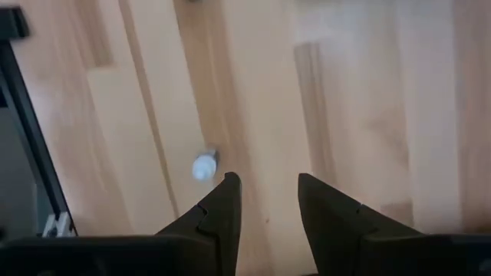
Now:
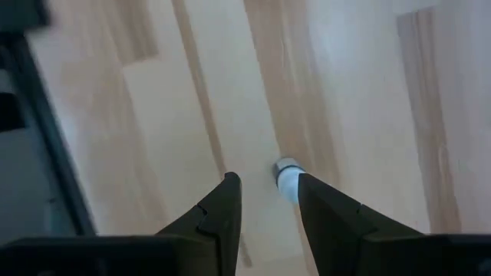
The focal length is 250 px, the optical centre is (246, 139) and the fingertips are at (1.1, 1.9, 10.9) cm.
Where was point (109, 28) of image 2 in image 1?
[75, 40]
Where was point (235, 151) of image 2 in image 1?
[172, 142]
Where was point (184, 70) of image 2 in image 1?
[133, 77]
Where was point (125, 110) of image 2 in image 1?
[87, 104]
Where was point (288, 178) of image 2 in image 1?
[201, 162]
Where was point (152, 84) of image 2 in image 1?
[108, 86]
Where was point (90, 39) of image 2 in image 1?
[60, 48]
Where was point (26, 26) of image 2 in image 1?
[10, 36]
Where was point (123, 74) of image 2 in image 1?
[86, 77]
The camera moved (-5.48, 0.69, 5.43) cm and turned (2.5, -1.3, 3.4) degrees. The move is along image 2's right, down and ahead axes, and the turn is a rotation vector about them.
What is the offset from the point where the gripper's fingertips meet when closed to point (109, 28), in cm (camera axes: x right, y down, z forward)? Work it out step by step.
Same point in image 1: (75, 40)
Lens distortion: small
Corrected for the turn = (75, 40) rotated by (-2.5, 1.3, -3.4) degrees = (81, 64)
Disparity in y = 64 - 28 = 36 px
Pixels from centre = 64 - 139 = -75 px
Depth = (focal length × move down - pixels from centre × move ahead) / disparity = (250 × 0.69 - (-75) × 5.43) / 36 = (172.5 - (-407.25)) / 36 = 579.75 / 36 = 16.1 cm
Right of the camera = (x - centre x) × depth / focal length = (109 - 246) × 16.1 / 250 = -8.8 cm
Down from the camera = (y - centre y) × depth / focal length = (28 - 139) × 16.1 / 250 = -7.1 cm
From the fingertips = (right, down, depth) - fingertips = (-8.8, -7.1, 16.1) - (1.1, 1.9, 10.9) = (-9.9, -9.0, 5.2) cm
Between the fingers? no
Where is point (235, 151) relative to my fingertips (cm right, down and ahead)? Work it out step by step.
Same point in image 1: (172, 142)
Lens distortion: small
Corrected for the turn = (172, 142) rotated by (-2.5, 1.3, -3.4) degrees = (179, 157)
Disparity in x = 179 - 235 = -56 px
Pixels from centre = 179 - 246 = -67 px
Depth = (focal length × move right - pixels from centre × move ahead) / disparity = (250 × (-5.48) - (-67) × 5.43) / (-56) = (-1370 - (-363.81)) / (-56) = -1006.19 / (-56) = 18.0 cm
Right of the camera = (x - centre x) × depth / focal length = (235 - 246) × 18.0 / 250 = -0.8 cm
Down from the camera = (y - centre y) × depth / focal length = (151 - 139) × 18.0 / 250 = 0.9 cm
From the fingertips = (right, down, depth) - fingertips = (-0.8, 0.9, 18.0) - (1.1, 1.9, 10.9) = (-1.9, -1.0, 7.1) cm
Between the fingers? no
